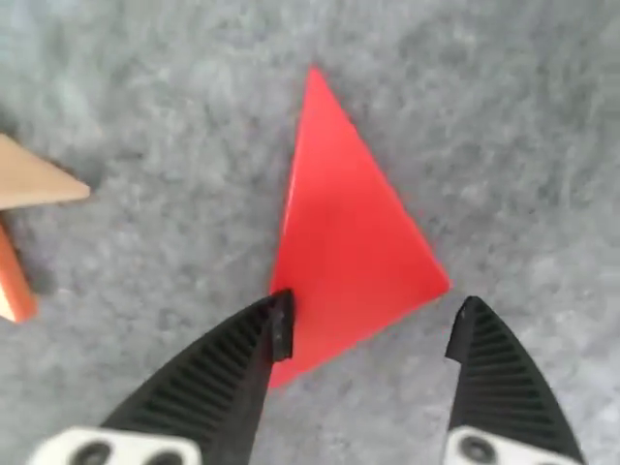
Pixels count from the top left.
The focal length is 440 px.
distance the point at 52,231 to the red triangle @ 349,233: 3.1 inches
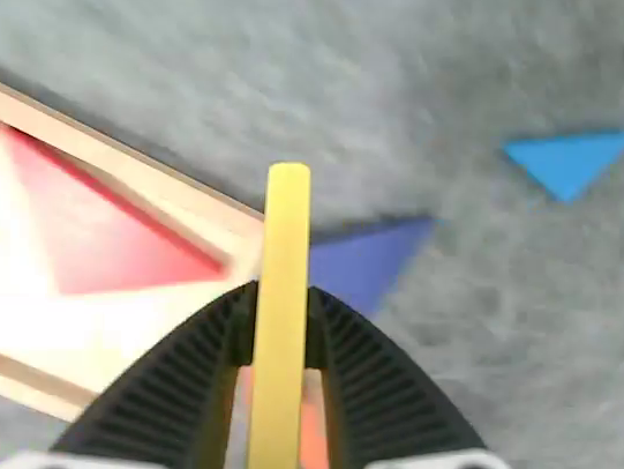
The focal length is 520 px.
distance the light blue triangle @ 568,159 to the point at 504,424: 4.9 inches
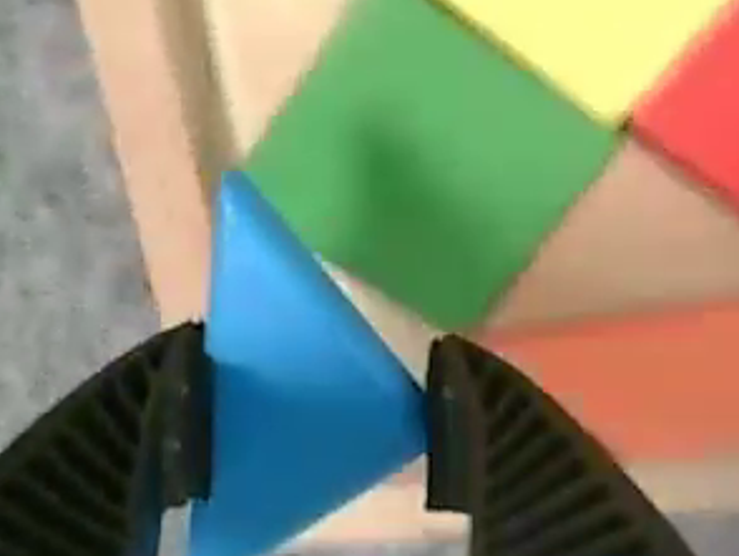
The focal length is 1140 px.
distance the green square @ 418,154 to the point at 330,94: 0.5 inches
